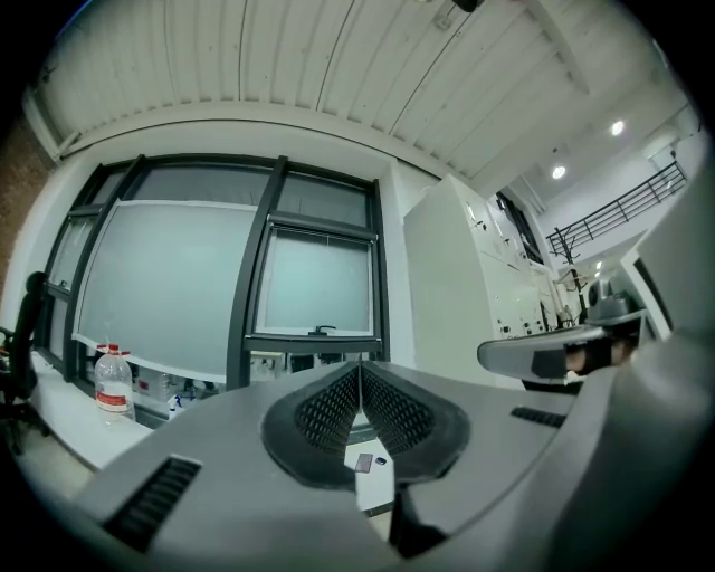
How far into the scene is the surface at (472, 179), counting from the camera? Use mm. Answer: 1834 mm
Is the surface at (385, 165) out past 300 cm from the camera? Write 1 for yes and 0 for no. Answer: 0
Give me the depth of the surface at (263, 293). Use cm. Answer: 97.1 cm
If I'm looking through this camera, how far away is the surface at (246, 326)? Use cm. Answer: 81.5 cm
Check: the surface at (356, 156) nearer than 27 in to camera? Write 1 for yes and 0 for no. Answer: 0
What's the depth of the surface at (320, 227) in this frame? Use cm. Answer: 114.9 cm
